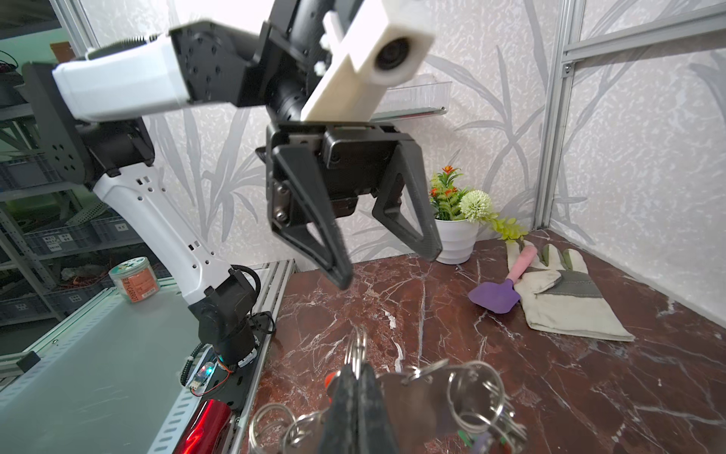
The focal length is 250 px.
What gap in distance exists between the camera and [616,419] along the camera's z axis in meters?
0.300

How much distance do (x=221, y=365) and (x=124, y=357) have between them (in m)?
0.247

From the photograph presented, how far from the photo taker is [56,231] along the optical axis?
183.2cm

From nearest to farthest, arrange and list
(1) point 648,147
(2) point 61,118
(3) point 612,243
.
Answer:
(2) point 61,118 < (1) point 648,147 < (3) point 612,243

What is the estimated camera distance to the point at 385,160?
0.637 feet

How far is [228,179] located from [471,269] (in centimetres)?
63.6

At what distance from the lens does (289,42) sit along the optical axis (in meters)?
0.209

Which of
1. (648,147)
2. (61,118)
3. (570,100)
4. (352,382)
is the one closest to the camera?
(352,382)

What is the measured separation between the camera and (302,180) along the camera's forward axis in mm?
142

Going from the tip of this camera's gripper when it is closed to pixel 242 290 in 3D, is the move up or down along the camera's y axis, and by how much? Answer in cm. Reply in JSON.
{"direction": "down", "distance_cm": 4.5}

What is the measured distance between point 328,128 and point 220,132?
1.870 feet

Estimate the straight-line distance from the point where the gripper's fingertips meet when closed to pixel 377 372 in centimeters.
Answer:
34.6

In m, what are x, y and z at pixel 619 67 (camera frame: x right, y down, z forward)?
(0.517, -0.294, 0.497)

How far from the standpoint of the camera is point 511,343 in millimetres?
407

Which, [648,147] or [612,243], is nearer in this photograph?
[648,147]

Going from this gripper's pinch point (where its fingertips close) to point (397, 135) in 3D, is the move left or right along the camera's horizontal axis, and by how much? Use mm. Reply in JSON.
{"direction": "right", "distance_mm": 34}

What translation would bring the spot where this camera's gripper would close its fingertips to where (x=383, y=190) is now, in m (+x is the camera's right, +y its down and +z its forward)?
(0.026, -0.080, 0.114)

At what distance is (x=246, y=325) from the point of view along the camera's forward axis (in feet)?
1.440

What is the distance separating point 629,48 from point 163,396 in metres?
1.004

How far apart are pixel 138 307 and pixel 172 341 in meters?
0.224

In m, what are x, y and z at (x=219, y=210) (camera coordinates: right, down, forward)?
(-0.365, -0.048, 0.697)

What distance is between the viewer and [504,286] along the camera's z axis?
0.500 m

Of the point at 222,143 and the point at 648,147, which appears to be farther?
the point at 222,143

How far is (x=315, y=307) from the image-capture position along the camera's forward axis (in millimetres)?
556

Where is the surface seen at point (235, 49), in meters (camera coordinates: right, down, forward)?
(-0.096, -0.137, 0.208)

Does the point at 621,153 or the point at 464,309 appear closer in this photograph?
the point at 464,309

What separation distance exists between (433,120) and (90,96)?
61.9cm
